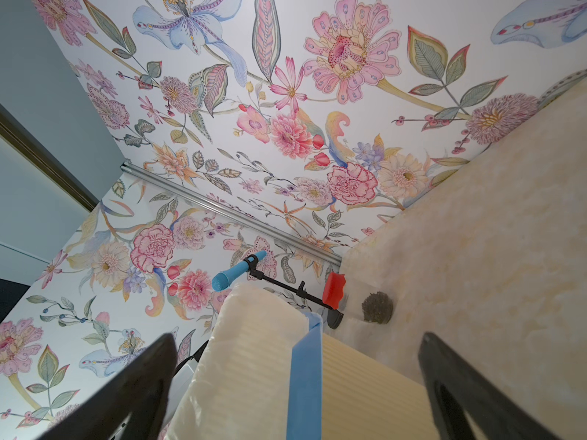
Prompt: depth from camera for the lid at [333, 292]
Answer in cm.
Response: 51.9

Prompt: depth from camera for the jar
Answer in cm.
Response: 52.0

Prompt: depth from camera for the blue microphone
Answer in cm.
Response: 71.3

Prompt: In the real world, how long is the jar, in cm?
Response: 14.7

